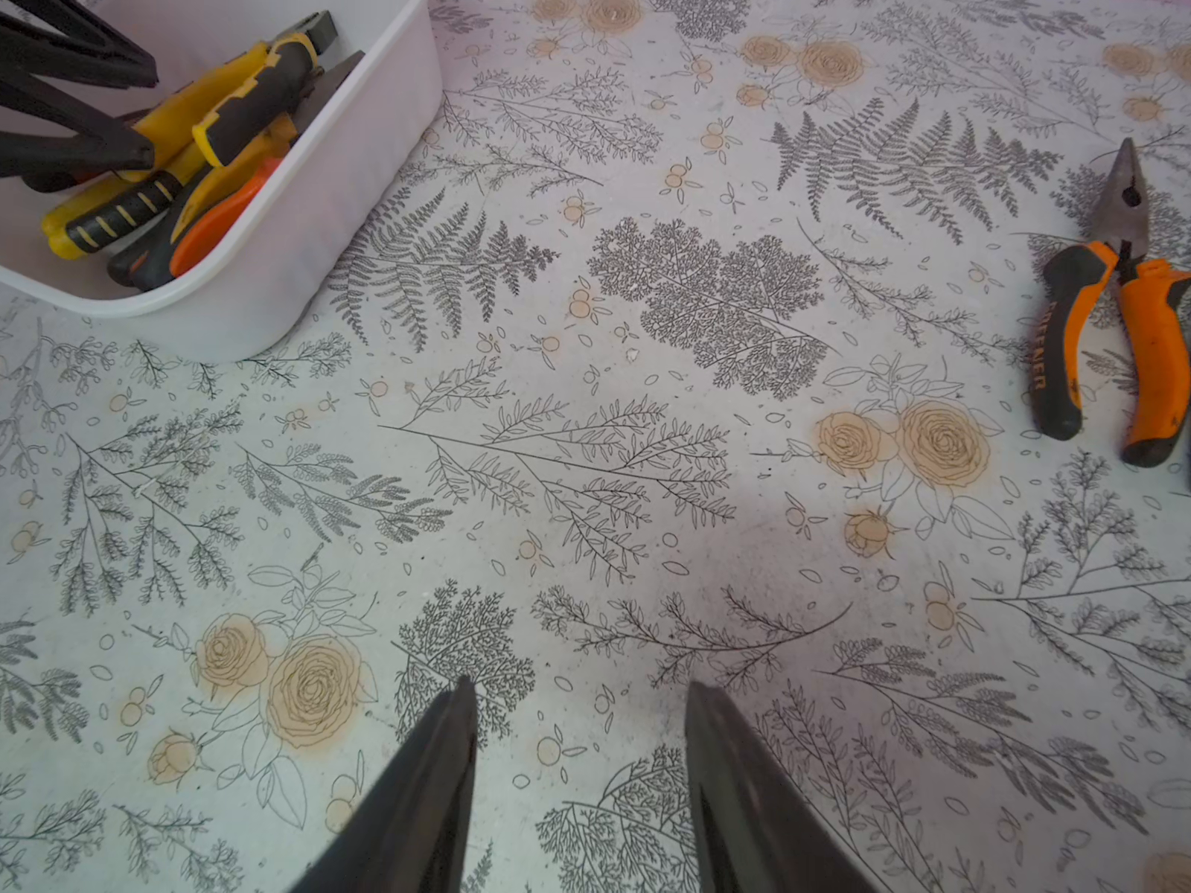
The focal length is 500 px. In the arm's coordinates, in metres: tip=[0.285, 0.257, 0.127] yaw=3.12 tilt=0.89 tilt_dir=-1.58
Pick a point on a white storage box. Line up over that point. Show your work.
White storage box: at (220, 314)
Going straight down, the gripper lands at: (580, 702)
Offset right in the picture: about -0.154 m
Offset up in the picture: about 0.140 m
Picture right, in the arm's axes = (cos(yaw), sin(yaw)) = (cos(3.12), sin(3.12)) = (-1.000, 0.022)
Picture up, in the arm's axes = (-sin(yaw), cos(yaw)) = (-0.022, -1.000)
Move = offset right * picture right + offset up * picture up = -0.154 * (-1.000, 0.022) + 0.140 * (-0.022, -1.000) = (0.151, -0.143) m
New position = tip + move = (0.285, 0.257) + (0.151, -0.143) = (0.436, 0.114) m
Distance to move = sqrt(0.151^2 + (-0.143)^2) = 0.208 m
Lined up before the move (within 0.02 m)? 0.208 >= 0.02, so no
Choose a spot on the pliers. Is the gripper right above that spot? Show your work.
Pliers: at (1078, 271)
Going straight down, the gripper lands at: (580, 702)
Offset right in the picture: about 0.229 m
Offset up in the picture: about 0.169 m
Picture right, in the arm's axes = (cos(yaw), sin(yaw)) = (cos(3.12), sin(3.12)) = (-1.000, 0.022)
Picture up, in the arm's axes = (-sin(yaw), cos(yaw)) = (-0.022, -1.000)
Move = offset right * picture right + offset up * picture up = 0.229 * (-1.000, 0.022) + 0.169 * (-0.022, -1.000) = (-0.233, -0.164) m
New position = tip + move = (0.285, 0.257) + (-0.233, -0.164) = (0.052, 0.093) m
Distance to move = sqrt((-0.233)^2 + (-0.164)^2) = 0.285 m
Lined up (within 0.02 m)? 0.285 >= 0.02, so no
